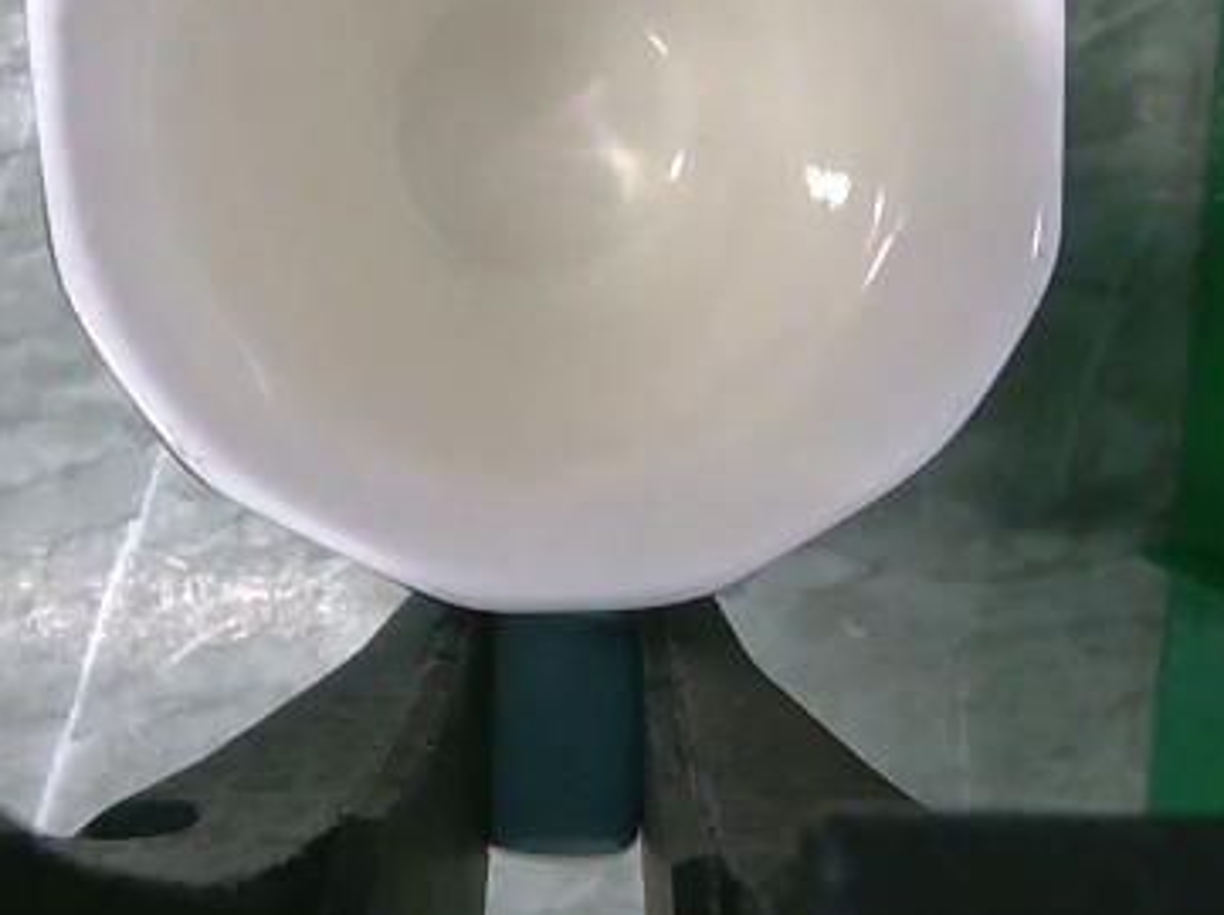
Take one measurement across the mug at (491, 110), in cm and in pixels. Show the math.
Real size ~ 8.0 cm
Edges: (38, 110), (1062, 110)
Size in pixels = 1062 - 38 = 1024 px
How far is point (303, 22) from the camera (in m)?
0.11
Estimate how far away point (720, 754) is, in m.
0.09
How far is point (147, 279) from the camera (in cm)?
10.6
